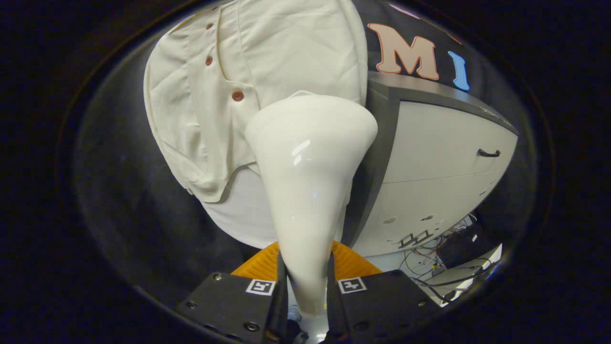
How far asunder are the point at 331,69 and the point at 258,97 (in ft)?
0.324

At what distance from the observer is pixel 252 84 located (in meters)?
0.148

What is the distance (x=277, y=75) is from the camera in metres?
0.143

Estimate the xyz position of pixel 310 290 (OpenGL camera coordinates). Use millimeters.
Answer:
(1, -111, -93)

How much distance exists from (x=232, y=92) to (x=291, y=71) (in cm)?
8.1

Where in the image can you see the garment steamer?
(310,162)

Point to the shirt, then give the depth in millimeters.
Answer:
(268,71), 139 millimeters

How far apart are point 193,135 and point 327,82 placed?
209 mm

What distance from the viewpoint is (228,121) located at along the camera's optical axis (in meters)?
0.173

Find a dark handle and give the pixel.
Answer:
(485, 154)

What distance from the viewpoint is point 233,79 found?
5.50 inches

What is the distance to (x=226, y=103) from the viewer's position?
158 millimetres

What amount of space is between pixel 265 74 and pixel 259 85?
1.8cm

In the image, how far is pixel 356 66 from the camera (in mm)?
134

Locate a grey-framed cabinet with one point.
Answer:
[444,157]

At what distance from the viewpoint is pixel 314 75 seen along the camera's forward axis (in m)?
0.146

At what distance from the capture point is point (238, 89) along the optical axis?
0.489 feet

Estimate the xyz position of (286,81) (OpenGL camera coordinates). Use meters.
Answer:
(-0.028, 0.129, -0.151)
